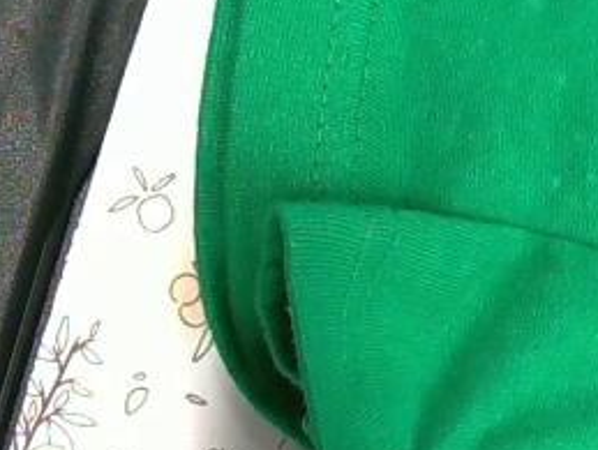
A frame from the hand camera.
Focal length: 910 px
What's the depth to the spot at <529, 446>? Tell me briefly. Depth: 14.5 centimetres.
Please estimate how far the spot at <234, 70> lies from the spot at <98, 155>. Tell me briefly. ~2.5 centimetres
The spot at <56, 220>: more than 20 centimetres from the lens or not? No
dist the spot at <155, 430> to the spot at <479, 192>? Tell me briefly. Somewhere around 6.5 centimetres.
